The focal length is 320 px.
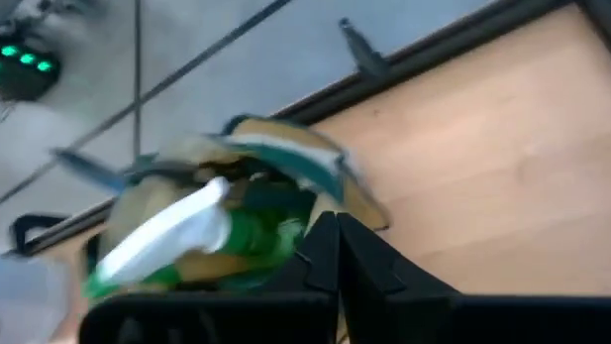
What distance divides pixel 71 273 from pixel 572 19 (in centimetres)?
66.7

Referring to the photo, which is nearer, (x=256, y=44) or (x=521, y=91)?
(x=521, y=91)

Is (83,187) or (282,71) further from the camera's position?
(83,187)

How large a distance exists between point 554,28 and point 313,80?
1244mm

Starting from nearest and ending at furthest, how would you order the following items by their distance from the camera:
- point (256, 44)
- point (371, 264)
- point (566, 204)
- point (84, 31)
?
point (371, 264), point (566, 204), point (256, 44), point (84, 31)

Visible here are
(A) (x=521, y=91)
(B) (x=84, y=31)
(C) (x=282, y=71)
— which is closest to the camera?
(A) (x=521, y=91)

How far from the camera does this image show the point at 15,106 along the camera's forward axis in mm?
3255

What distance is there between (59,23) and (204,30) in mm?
2282

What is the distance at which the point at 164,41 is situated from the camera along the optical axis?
7.043 feet

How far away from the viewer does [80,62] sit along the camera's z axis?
274.4 centimetres

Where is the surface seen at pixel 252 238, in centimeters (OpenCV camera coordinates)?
(-3.6, 4.5, 21.8)

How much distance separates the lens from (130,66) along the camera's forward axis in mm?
2300

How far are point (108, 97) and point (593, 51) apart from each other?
2733mm

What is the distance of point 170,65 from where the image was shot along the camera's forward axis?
2.04m

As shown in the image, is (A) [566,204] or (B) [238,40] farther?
(B) [238,40]

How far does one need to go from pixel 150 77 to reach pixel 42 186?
4.492 feet

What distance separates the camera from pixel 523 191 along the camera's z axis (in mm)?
221

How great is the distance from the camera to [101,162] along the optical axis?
218.5 cm

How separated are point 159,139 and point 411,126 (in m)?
1.90

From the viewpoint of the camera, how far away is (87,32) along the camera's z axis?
111.10 inches

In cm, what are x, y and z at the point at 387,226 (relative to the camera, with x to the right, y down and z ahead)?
(6.7, 4.4, 26.1)

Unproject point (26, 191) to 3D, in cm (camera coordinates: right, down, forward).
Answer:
(-233.5, 16.6, 268.2)

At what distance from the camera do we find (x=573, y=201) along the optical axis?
0.20m
